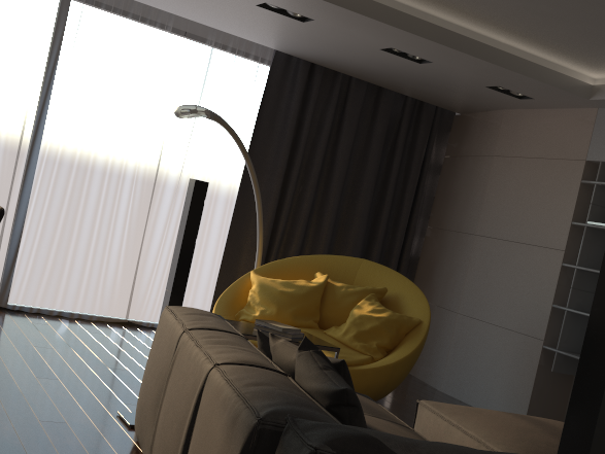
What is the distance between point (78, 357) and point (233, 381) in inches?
136

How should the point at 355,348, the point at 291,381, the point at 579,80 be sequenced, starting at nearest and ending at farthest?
the point at 291,381 < the point at 355,348 < the point at 579,80

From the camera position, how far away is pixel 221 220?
315 inches

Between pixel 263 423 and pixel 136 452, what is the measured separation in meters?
1.97

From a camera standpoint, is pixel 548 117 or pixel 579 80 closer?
pixel 579 80

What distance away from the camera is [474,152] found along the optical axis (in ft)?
26.5

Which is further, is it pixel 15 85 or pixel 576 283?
pixel 15 85

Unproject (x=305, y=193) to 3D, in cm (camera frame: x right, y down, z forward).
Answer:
(3, -30, 803)

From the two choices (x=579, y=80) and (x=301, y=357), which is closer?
(x=301, y=357)

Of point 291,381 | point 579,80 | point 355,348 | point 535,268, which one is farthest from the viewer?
point 535,268

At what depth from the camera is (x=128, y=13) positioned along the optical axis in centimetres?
747

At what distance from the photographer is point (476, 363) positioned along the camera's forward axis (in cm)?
735

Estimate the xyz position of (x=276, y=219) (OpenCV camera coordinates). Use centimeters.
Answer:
(-22, -6, 797)

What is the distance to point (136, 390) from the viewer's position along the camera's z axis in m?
5.39

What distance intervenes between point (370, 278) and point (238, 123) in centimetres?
213

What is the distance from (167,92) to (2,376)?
326cm

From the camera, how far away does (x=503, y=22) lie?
5.70 meters

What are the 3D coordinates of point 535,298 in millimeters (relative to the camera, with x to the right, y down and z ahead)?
(1801, 548, 6868)

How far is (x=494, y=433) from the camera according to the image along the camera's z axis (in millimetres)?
4161

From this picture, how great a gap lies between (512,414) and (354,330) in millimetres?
1590

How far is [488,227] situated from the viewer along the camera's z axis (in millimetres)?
7589

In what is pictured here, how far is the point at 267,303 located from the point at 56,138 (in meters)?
2.27

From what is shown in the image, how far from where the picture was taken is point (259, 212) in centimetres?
701
